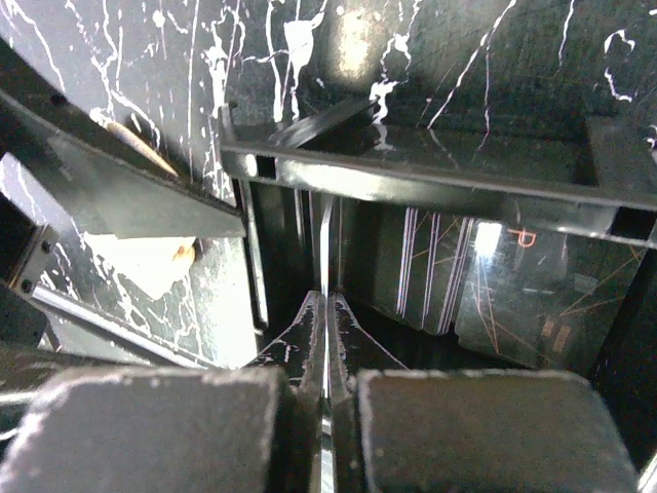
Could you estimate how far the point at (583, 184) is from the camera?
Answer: 9.4 centimeters.
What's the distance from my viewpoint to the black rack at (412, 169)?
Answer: 9.9 centimeters.
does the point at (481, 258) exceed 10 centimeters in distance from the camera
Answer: Yes.
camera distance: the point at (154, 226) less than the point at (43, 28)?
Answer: Yes.
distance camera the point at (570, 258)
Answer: 14.8 centimeters.
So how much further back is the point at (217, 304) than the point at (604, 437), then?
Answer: 26.4 centimeters.
